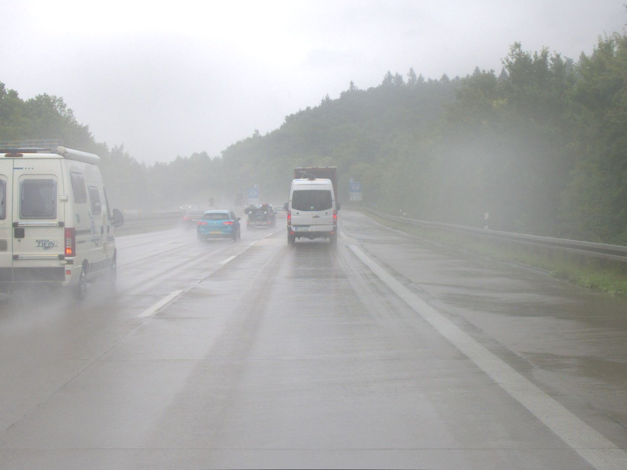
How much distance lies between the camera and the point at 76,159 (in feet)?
68.4

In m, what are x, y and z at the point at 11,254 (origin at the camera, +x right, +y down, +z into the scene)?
(-4.49, 0.29, 19.97)

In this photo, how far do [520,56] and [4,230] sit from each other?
53.4 meters

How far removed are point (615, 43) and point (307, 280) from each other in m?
14.9

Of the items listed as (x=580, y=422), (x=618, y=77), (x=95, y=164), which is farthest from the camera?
(x=618, y=77)

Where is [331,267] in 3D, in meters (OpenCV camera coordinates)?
(0.71, 1.25, 52.08)

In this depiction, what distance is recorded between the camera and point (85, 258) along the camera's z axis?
68.0 feet

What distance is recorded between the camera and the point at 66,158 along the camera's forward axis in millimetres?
20255

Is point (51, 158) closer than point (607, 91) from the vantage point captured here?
Yes

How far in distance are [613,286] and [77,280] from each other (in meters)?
9.94

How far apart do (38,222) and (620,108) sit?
27.1 m

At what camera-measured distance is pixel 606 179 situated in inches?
1763

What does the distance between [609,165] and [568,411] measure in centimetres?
3382

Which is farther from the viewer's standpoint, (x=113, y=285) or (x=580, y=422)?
(x=113, y=285)

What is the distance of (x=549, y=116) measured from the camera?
68.6m

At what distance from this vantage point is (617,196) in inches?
1600

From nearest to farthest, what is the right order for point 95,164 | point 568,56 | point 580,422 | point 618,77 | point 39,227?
point 580,422
point 39,227
point 95,164
point 618,77
point 568,56

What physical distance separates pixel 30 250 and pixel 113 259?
11.7ft

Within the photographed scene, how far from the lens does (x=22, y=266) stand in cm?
1995

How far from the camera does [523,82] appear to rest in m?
69.3

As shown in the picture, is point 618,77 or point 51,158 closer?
point 51,158

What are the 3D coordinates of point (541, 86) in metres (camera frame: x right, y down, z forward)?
(11.78, -7.62, 69.28)

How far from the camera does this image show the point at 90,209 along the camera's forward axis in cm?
2155
